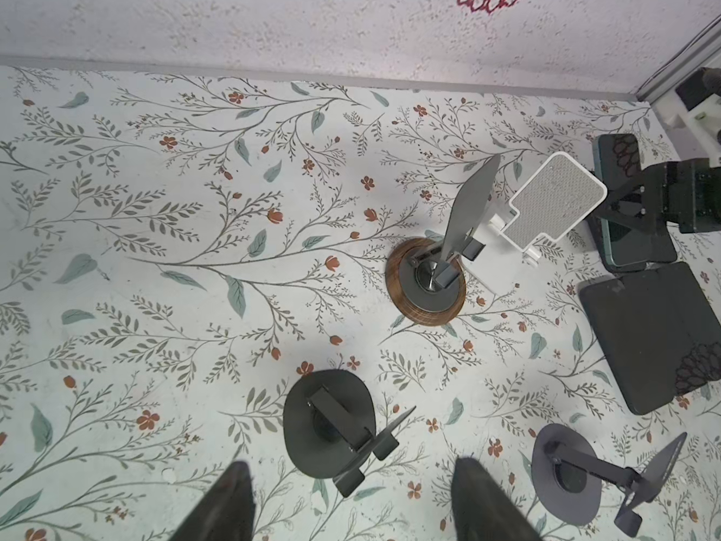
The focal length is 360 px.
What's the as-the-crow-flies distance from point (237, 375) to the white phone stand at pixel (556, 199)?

approx. 13.5 inches

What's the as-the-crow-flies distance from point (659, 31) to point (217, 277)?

approx. 30.1 inches

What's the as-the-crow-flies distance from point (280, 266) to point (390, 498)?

approx. 8.6 inches

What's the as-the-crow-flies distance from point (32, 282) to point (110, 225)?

approx. 2.8 inches

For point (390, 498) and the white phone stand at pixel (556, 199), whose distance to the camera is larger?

the white phone stand at pixel (556, 199)

